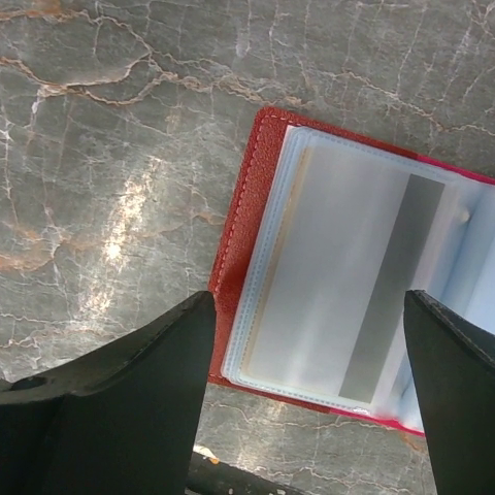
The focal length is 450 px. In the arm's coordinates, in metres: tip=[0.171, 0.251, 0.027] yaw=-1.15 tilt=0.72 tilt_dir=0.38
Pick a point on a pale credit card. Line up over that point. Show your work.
Pale credit card: pixel (333, 249)
Spot straight below the gripper: (309, 292)
Offset right in the image ≈ 0.009 m
Offset up in the image ≈ 0.016 m
Image right, in the arm's axes = (cos(yaw), sin(yaw)) = (cos(-1.15), sin(-1.15)) = (0.408, -0.913)
Image up, in the arm's axes = (-sin(yaw), cos(yaw)) = (0.913, 0.408)
Move = offset right × image right + offset up × image up = 0.009 × (0.408, -0.913) + 0.016 × (0.913, 0.408) = (0.018, -0.002) m
New position = tip + move = (0.171, 0.251) + (0.018, -0.002) = (0.189, 0.249) m
Distance to move = √(0.018² + (-0.002)²) = 0.018 m
Lined up before the move (within 0.02 m)? 0.018 < 0.02, so yes
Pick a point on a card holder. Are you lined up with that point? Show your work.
Card holder: pixel (240, 221)
Spot straight below the gripper: (309, 292)
Offset right in the image ≈ -0.023 m
Offset up in the image ≈ 0.026 m
Image right, in the arm's axes = (cos(yaw), sin(yaw)) = (cos(-1.15), sin(-1.15)) = (0.408, -0.913)
Image up, in the arm's axes = (-sin(yaw), cos(yaw)) = (0.913, 0.408)
Move = offset right × image right + offset up × image up = -0.023 × (0.408, -0.913) + 0.026 × (0.913, 0.408) = (0.014, 0.032) m
New position = tip + move = (0.171, 0.251) + (0.014, 0.032) = (0.185, 0.283) m
Distance to move = √(0.014² + 0.032²) = 0.035 m
Lined up (within 0.02 m)? 0.035 ≥ 0.02, so no
